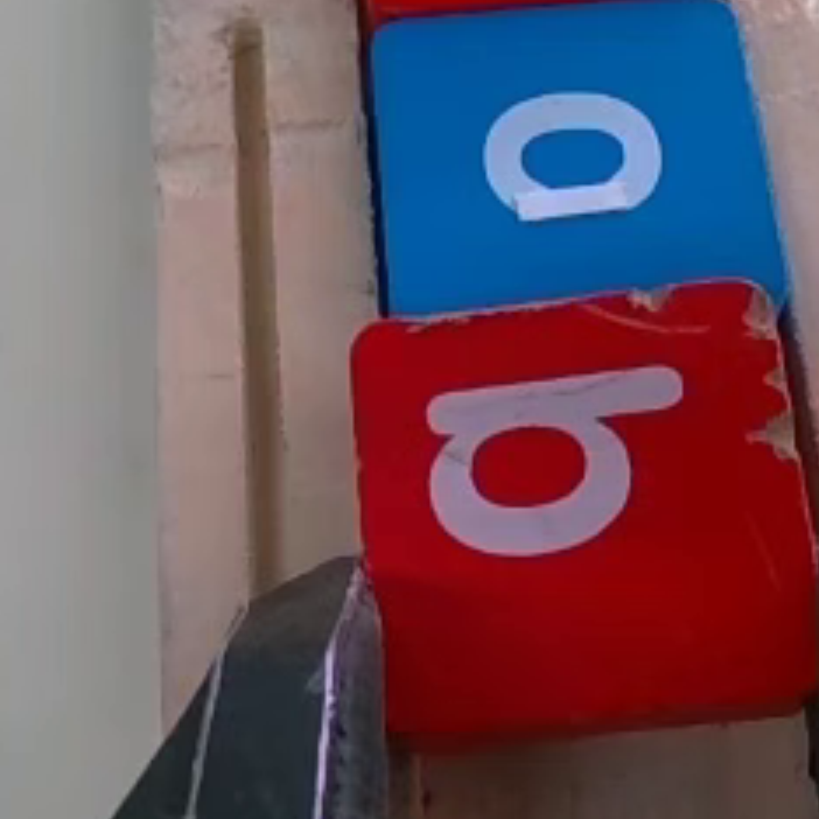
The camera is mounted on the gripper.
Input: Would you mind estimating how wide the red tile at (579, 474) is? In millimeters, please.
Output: ~29 millimetres
